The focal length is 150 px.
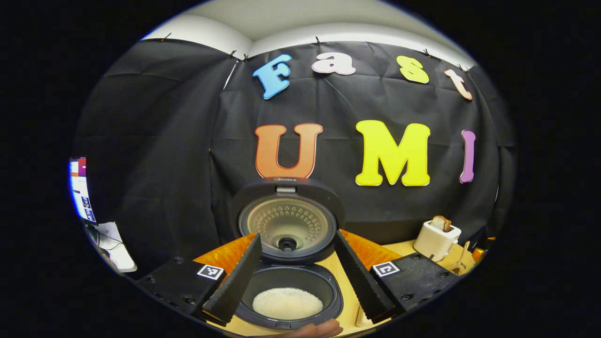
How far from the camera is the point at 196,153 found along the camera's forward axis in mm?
623

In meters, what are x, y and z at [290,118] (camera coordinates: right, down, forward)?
(-0.041, -0.262, 0.626)

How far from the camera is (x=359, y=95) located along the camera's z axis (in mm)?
521

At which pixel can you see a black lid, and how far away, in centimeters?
(287, 244), 28.0 centimeters

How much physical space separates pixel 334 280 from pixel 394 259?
264 millimetres

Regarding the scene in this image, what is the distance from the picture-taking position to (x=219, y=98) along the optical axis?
68.9 centimetres

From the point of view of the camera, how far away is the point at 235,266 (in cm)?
7.4

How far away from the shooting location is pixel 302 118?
0.610 m

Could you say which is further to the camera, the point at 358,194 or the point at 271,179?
the point at 358,194

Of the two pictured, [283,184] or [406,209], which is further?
[406,209]

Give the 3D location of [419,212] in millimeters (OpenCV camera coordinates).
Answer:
(504, 204, 458)

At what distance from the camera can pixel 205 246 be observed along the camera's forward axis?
0.617 meters

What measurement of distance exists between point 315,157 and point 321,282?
1.589ft

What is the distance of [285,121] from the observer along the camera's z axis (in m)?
0.631

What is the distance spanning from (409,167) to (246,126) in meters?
0.757

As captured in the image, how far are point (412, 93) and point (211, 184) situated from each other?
110.5cm

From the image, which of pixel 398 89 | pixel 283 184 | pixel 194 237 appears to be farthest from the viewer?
pixel 194 237

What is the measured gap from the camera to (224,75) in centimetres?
67.7
